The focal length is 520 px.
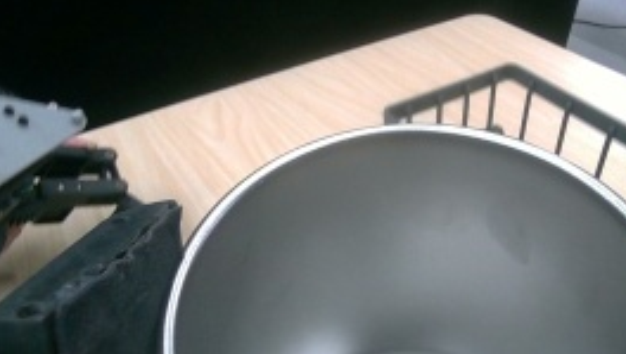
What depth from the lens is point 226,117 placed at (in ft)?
1.550

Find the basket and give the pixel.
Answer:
(575, 127)

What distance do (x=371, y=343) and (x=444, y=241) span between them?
0.029m

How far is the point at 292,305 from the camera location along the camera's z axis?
10.0cm

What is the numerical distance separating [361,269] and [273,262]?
0.021 m

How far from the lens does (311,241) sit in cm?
10.0

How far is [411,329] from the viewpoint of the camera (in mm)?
112

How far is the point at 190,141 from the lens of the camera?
448mm

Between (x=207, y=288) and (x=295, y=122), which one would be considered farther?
(x=295, y=122)

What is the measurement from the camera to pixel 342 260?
4.14 inches

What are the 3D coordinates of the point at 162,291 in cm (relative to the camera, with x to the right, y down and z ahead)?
(-2.2, 1.7, 8.0)

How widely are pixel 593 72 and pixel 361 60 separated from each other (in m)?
0.231

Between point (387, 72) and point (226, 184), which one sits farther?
point (387, 72)

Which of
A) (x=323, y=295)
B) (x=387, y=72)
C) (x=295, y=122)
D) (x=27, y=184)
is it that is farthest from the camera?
(x=387, y=72)

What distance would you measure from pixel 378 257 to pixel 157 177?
1.093 feet

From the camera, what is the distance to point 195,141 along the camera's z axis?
44.7 centimetres

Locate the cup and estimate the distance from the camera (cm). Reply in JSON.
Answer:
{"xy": [432, 305], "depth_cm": 11.0}

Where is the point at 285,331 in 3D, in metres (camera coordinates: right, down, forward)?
(-0.005, 0.030, 0.099)

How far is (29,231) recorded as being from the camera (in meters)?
0.375
